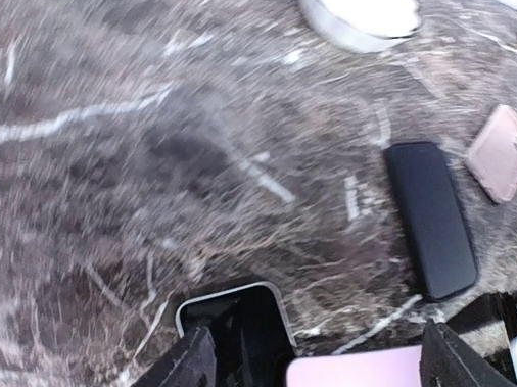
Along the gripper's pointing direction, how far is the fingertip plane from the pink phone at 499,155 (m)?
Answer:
0.305
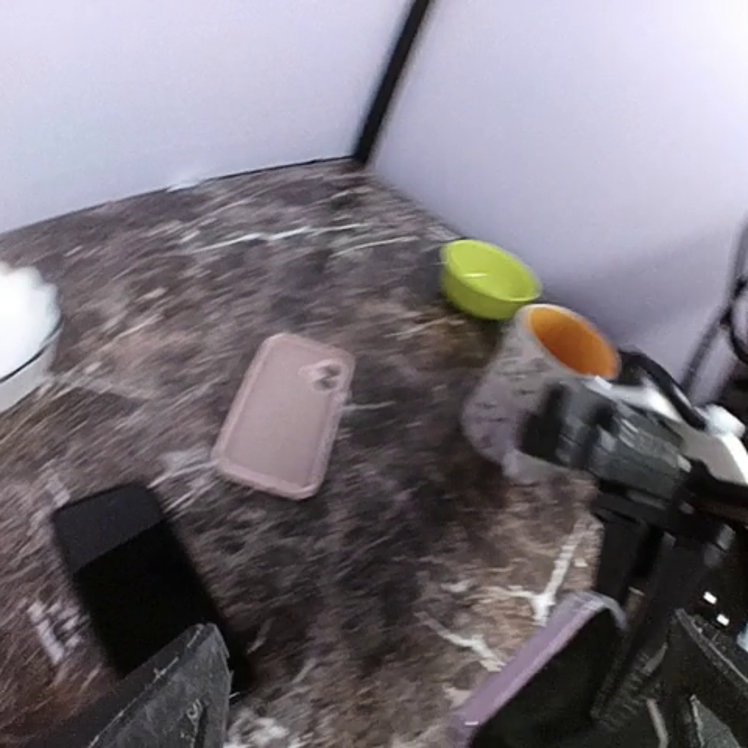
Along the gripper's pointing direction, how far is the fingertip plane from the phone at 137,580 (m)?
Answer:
0.127
